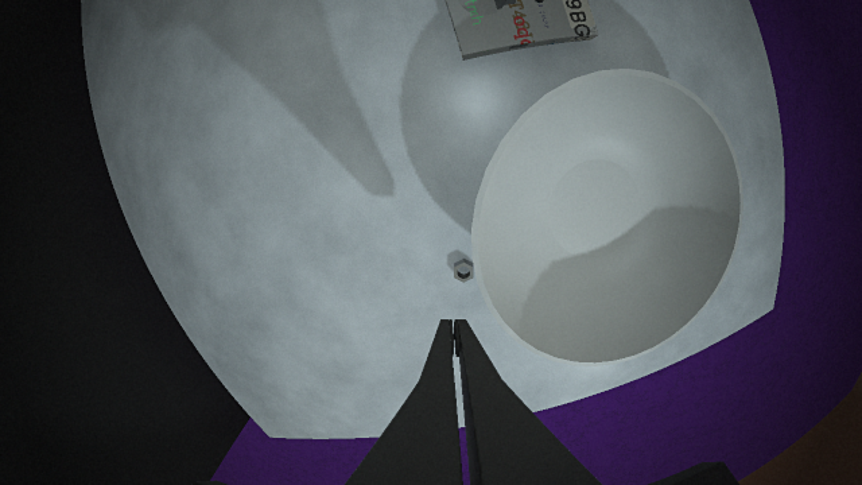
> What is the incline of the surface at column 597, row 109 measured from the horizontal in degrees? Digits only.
52
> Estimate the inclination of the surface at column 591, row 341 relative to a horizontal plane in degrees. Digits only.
67
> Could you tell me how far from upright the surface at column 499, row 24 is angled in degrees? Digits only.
90
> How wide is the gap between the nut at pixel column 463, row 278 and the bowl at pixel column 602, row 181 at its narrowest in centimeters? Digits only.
3
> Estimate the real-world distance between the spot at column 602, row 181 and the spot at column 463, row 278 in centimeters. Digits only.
11
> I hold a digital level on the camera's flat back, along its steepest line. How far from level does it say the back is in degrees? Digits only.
22
